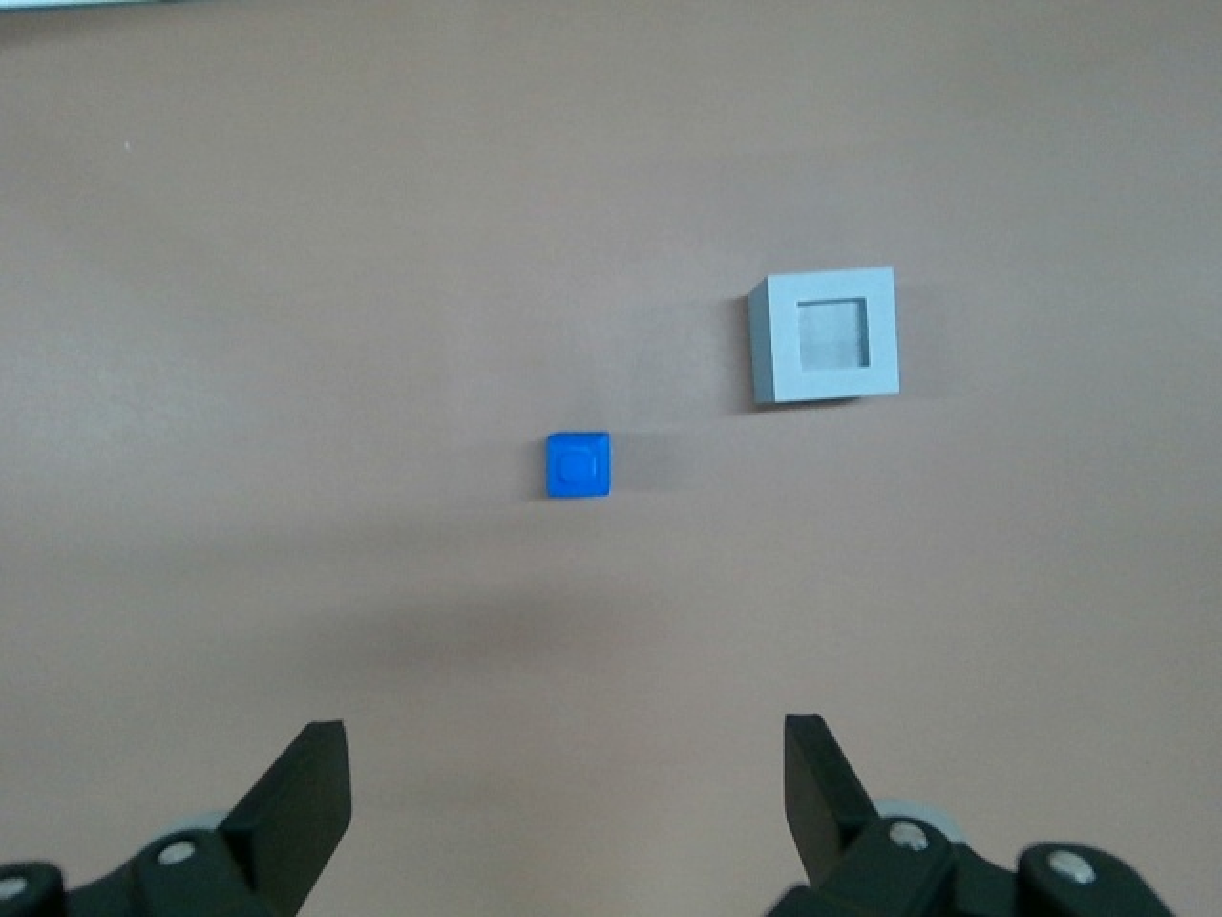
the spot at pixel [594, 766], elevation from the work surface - 0.000 m
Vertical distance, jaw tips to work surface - 0.458 m
